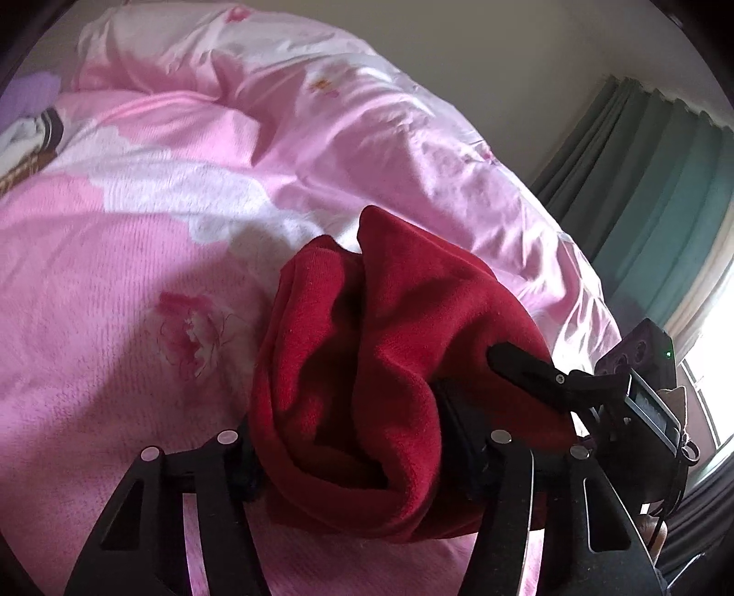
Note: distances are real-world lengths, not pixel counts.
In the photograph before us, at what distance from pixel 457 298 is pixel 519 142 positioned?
251.2 centimetres

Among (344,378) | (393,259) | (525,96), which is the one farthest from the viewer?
(525,96)

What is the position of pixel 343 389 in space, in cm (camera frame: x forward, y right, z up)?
(9.5, -0.6, -2.7)

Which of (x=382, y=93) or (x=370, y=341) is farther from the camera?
(x=382, y=93)

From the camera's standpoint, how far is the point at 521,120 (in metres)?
1.641

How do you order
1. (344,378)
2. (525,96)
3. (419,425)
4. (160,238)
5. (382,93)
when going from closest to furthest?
(419,425) → (344,378) → (160,238) → (382,93) → (525,96)

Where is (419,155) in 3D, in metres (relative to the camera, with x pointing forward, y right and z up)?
(0.323, 0.074, 0.201)

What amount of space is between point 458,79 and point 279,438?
91.85 inches

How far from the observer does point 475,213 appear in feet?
1.141

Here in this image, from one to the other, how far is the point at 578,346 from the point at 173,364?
54.9 cm

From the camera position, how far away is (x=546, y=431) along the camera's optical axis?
9.5cm

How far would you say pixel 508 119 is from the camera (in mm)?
1653

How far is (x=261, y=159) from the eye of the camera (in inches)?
12.08

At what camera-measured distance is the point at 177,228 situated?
0.532 feet

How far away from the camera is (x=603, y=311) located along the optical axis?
1.310ft

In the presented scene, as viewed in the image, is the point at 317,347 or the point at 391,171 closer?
the point at 317,347

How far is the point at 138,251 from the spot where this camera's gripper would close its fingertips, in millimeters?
155

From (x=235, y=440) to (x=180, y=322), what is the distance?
9.0 centimetres

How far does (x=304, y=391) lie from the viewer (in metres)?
0.090

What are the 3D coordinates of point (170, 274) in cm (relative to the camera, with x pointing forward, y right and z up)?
(14.2, -11.6, 2.2)

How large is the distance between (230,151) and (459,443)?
36.1cm

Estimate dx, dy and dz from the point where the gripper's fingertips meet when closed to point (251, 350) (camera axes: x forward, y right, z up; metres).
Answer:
(0.026, -0.065, 0.011)

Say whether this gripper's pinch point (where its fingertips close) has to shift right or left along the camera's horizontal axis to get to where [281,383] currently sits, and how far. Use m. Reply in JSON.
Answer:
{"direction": "left", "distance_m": 0.026}

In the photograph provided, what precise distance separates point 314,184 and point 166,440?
1.042 feet

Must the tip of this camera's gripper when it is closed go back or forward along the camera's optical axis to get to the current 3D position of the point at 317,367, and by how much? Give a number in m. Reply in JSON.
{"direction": "back", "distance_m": 0.035}

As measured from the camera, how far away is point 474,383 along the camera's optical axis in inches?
4.34

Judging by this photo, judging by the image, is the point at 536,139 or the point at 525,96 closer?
the point at 525,96
